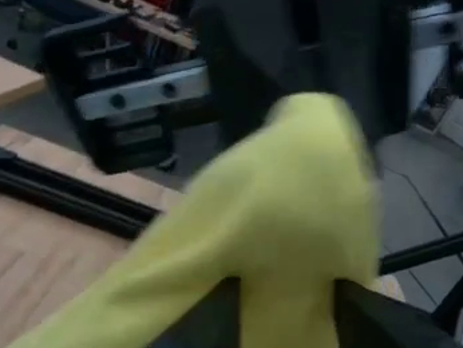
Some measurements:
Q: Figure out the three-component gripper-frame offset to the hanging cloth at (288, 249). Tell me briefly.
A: The fingertips need to go 3 mm left, 16 mm up and 3 mm back.
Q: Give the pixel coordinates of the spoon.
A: There isn't a spoon in this view.
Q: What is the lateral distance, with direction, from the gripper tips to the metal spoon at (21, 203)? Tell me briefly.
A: I can't see the metal spoon here.
